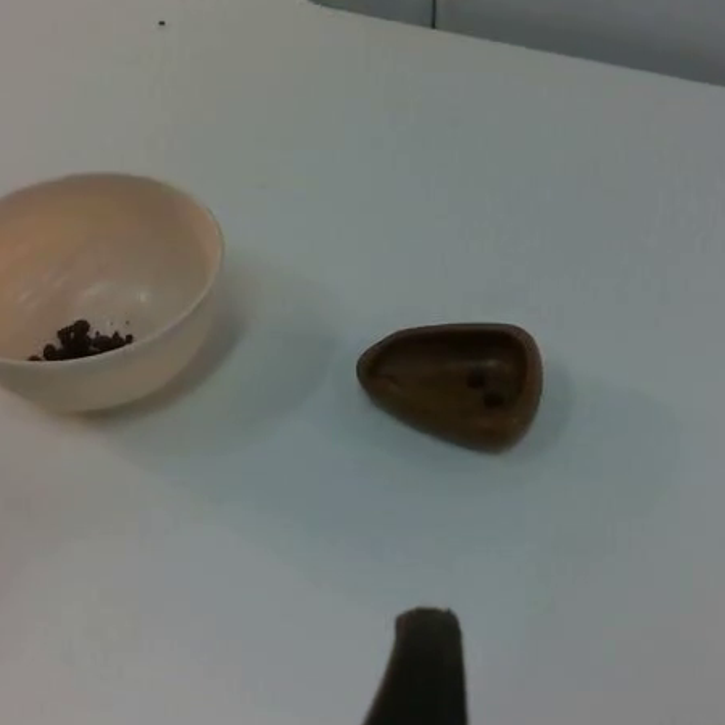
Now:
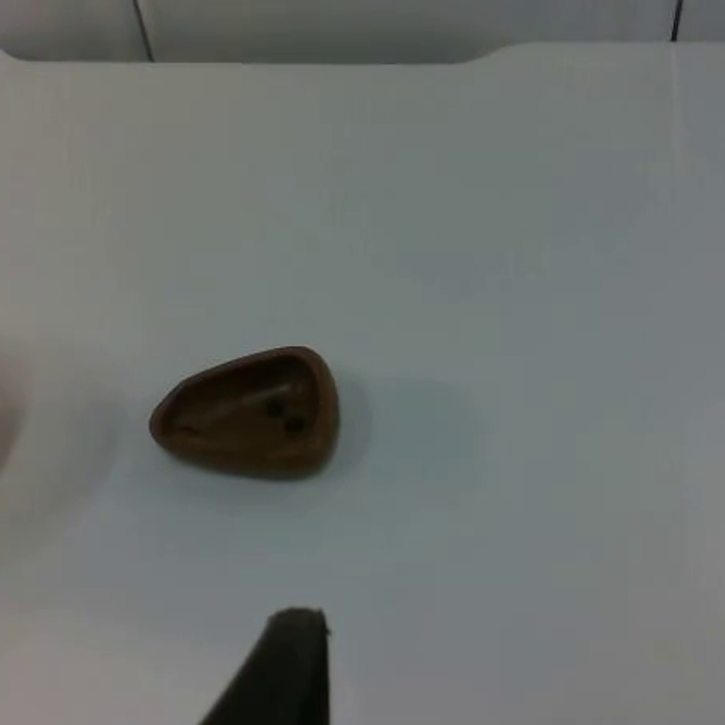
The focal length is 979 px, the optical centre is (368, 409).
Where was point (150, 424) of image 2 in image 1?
[358, 364]
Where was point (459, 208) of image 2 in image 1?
[707, 231]
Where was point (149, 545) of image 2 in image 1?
[331, 475]
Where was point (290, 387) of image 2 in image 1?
[497, 364]
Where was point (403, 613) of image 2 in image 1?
[557, 604]
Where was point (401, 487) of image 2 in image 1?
[583, 486]
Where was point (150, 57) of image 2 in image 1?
[433, 24]
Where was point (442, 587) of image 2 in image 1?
[601, 591]
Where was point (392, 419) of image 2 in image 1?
[589, 419]
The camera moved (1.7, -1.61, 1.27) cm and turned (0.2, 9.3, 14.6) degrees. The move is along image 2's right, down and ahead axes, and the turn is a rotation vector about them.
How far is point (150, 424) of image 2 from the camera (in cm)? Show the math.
In image 1: (358, 364)
Lens distortion: small
Without the rotation = (358, 364) rotated by (-0.2, -9.3, -14.6) degrees = (188, 391)
Disparity in x = 188 - 150 = 38 px
Pixels from centre = 188 - 368 = -180 px
Depth = (focal length * move right - pixels from centre * move ahead) / disparity = (979 * 1.7 - (-180) * 1.27) / 38 = (1664.3 - (-228.6)) / 38 = 1892.9 / 38 = 49.8 cm
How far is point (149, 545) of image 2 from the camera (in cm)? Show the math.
In image 1: (331, 475)
Lens distortion: small
Without the rotation = (331, 475) rotated by (-0.2, -9.3, -14.6) degrees = (190, 507)
Disparity in x = 190 - 149 = 41 px
Pixels from centre = 190 - 368 = -178 px
Depth = (focal length * move right - pixels from centre * move ahead) / disparity = (979 * 1.7 - (-178) * 1.27) / 41 = (1664.3 - (-226.06)) / 41 = 1890.36 / 41 = 46.1 cm
